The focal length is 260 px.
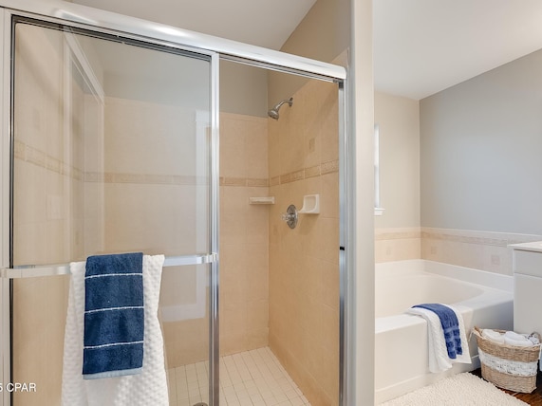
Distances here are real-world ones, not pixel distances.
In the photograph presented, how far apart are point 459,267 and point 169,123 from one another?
292 centimetres

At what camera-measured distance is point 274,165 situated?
218cm

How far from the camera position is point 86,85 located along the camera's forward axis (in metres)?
1.23

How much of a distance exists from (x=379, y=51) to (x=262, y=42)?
95 centimetres

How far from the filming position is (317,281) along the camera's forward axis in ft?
5.11

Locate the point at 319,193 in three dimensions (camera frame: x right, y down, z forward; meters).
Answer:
(0.29, -0.05, 1.54)

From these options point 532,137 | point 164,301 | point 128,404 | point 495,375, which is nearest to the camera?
point 128,404

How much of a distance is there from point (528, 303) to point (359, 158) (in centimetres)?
172

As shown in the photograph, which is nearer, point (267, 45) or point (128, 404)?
point (128, 404)

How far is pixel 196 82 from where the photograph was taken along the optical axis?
1.11 m

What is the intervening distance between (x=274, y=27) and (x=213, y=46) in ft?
3.46

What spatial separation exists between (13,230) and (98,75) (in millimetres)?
745

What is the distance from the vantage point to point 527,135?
2158 mm

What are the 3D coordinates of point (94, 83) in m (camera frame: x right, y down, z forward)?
(-0.82, -0.55, 1.22)

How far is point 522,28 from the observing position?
1.83m

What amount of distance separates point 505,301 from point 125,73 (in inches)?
118

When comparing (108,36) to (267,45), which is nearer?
(108,36)

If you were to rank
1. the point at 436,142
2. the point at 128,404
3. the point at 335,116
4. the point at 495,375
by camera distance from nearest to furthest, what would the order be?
the point at 128,404 → the point at 335,116 → the point at 495,375 → the point at 436,142

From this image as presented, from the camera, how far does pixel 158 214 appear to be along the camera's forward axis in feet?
3.81

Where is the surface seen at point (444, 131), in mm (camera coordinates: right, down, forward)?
(1841, -760, 2768)

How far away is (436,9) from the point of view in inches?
64.9

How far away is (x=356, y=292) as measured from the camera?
4.08 feet

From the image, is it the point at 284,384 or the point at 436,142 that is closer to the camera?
the point at 284,384
